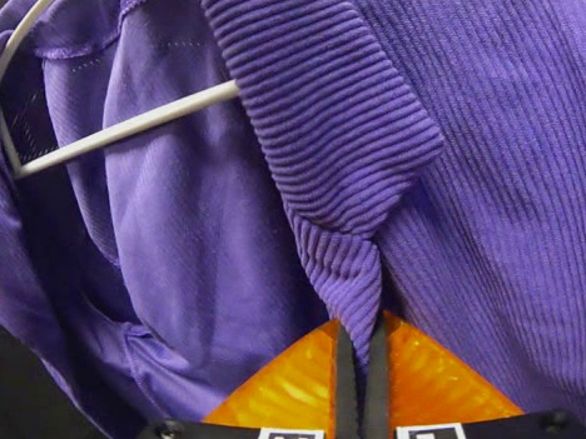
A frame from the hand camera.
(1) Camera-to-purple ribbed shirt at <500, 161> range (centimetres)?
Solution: around 12.3 cm
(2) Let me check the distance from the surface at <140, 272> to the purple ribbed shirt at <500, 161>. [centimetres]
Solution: around 19.3 cm
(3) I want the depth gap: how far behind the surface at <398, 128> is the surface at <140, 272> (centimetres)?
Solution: around 9.5 cm
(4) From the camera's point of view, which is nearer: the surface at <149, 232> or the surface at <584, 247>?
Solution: the surface at <584, 247>
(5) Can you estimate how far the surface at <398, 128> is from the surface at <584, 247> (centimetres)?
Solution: around 8.1 cm
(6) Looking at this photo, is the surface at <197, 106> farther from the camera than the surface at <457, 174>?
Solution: yes
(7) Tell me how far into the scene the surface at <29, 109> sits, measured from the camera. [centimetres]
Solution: around 22.8 cm
